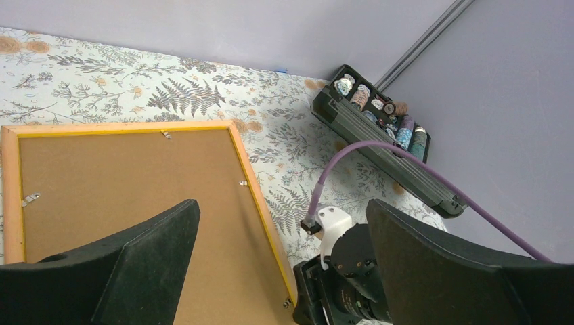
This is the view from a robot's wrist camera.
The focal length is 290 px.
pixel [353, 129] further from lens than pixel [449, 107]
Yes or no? no
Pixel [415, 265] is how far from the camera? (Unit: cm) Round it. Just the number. 9
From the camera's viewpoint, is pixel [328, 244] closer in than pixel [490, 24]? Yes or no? yes
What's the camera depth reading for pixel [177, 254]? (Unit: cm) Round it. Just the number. 12
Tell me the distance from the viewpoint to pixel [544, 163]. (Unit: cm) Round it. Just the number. 64
